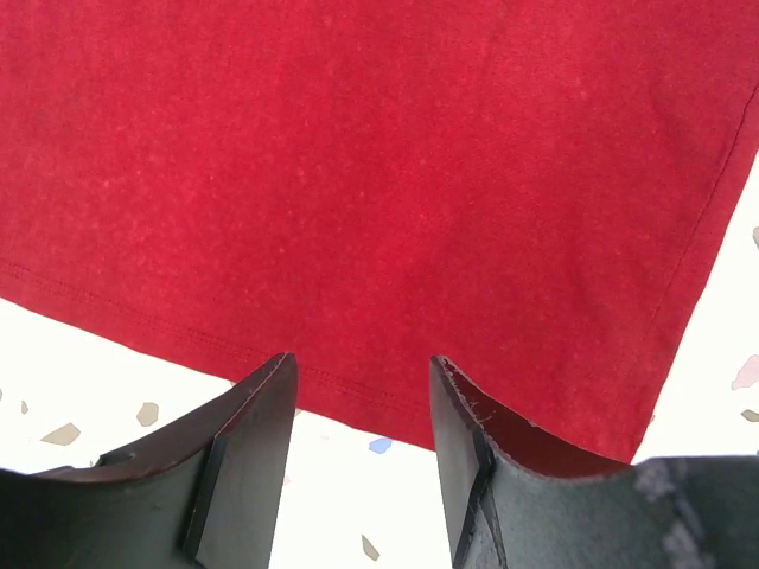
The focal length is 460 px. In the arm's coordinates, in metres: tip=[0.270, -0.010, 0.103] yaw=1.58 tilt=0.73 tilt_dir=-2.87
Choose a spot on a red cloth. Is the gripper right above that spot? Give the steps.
Red cloth: at (370, 189)
Going straight down, the gripper lands at: (409, 310)
Error right in the image ≈ -0.021 m
Error up in the image ≈ 0.062 m
Image right, in the arm's axes = (cos(yaw), sin(yaw)) = (cos(1.58), sin(1.58)) = (-0.009, 1.000)
Image up, in the arm's axes = (-sin(yaw), cos(yaw)) = (-1.000, -0.009)
Move = error right * image right + error up * image up = -0.021 * (-0.009, 1.000) + 0.062 * (-1.000, -0.009) = (-0.062, -0.022) m
Goal = tip + move = (0.270, -0.010) + (-0.062, -0.022) = (0.208, -0.032) m
Distance to move = sqrt((-0.062)^2 + (-0.022)^2) = 0.066 m
Lined up (within 0.02 m)? 0.066 >= 0.02, so no
